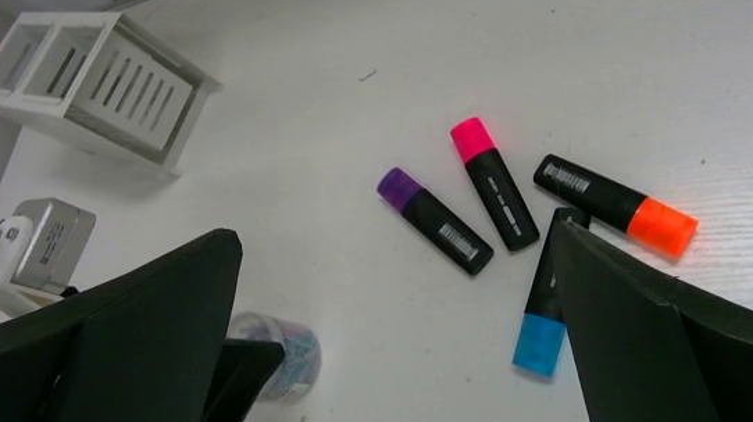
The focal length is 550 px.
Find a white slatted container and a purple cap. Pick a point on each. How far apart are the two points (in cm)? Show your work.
White slatted container: pixel (85, 78), depth ≈ 46.4 cm
Purple cap: pixel (398, 186), depth ≈ 41.7 cm
Gap across the image ≈ 28.3 cm
Depth gap = 46.4 - 41.7 = 4.7 cm
Distance = √(gap across the image² + depth gap²) = √(28.3² + 4.7²) = 28.7 cm
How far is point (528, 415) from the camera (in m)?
0.331
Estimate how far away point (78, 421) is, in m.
0.078
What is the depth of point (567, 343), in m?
0.337
